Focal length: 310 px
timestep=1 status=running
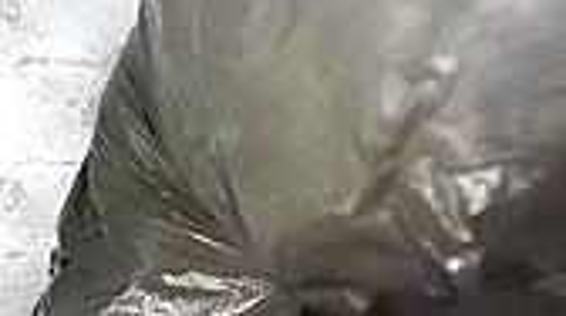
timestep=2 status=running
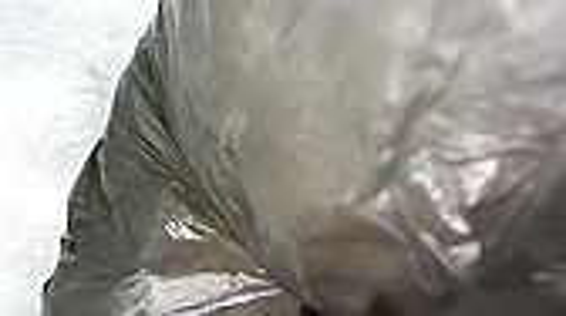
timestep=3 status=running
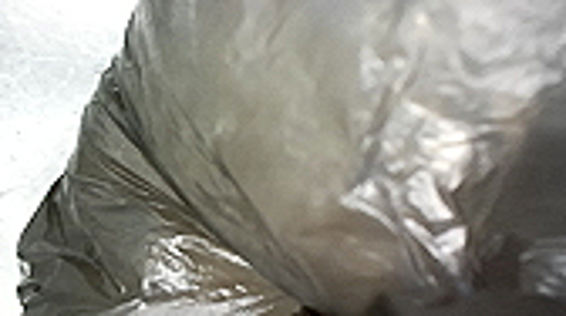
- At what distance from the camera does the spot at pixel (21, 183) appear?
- 48.3 centimetres
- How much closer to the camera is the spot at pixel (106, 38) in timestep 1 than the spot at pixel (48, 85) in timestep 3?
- 24.8 centimetres
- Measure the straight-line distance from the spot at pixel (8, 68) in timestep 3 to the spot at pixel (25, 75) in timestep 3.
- 2.1 centimetres
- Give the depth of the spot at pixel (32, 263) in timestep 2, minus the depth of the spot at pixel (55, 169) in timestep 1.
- 19.4 centimetres
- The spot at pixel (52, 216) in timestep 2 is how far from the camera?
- 43.4 centimetres
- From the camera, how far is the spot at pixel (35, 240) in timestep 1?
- 25.3 centimetres
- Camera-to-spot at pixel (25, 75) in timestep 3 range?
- 46.9 centimetres
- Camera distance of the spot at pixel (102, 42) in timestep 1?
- 23.6 centimetres
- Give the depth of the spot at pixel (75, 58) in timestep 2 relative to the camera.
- 40.7 centimetres
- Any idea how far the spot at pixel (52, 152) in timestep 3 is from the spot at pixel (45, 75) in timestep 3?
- 12.3 centimetres
